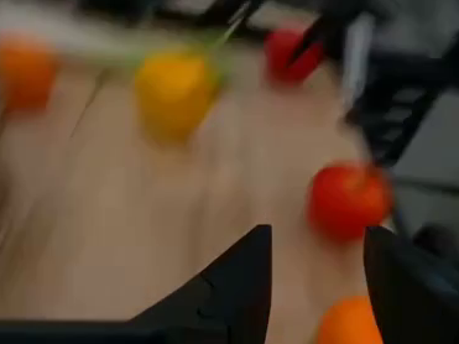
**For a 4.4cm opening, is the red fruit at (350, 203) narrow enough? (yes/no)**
No.

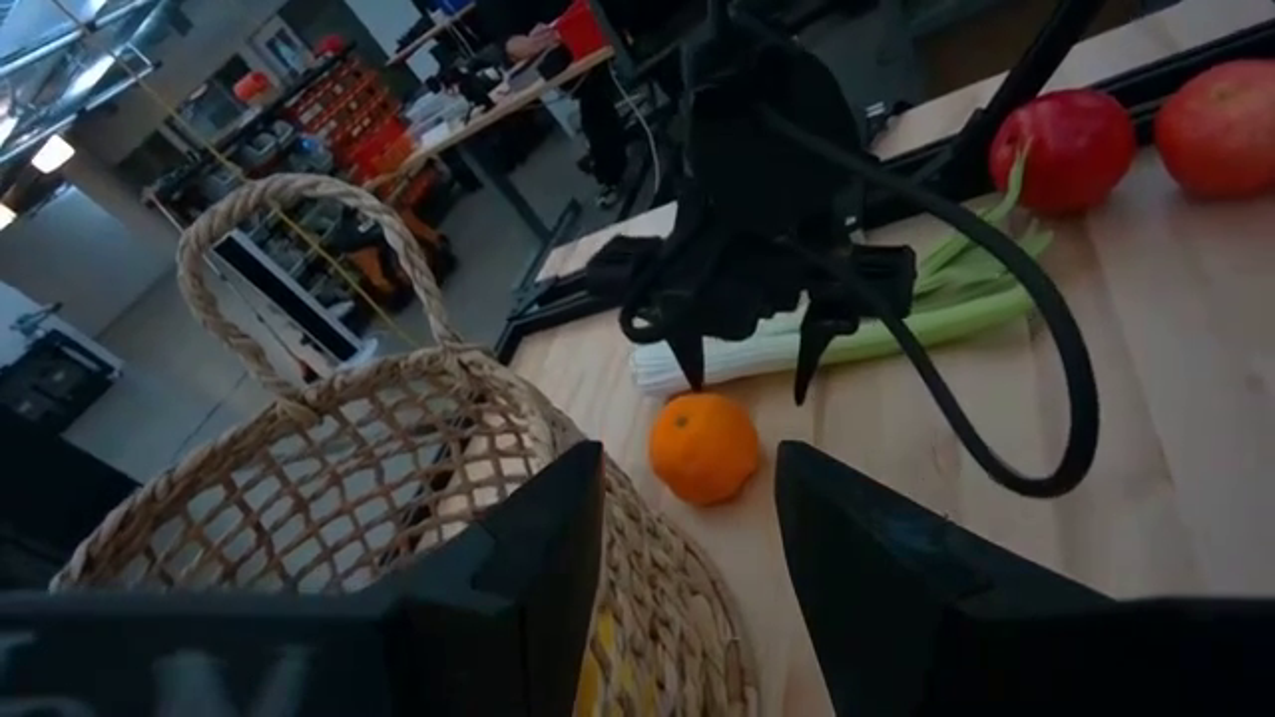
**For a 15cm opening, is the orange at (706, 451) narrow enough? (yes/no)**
Yes.

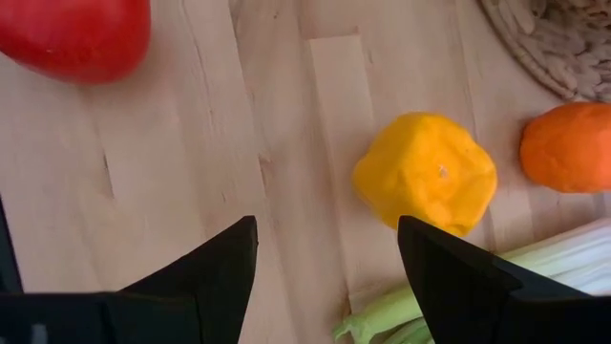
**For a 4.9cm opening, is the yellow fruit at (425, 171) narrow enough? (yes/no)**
No.

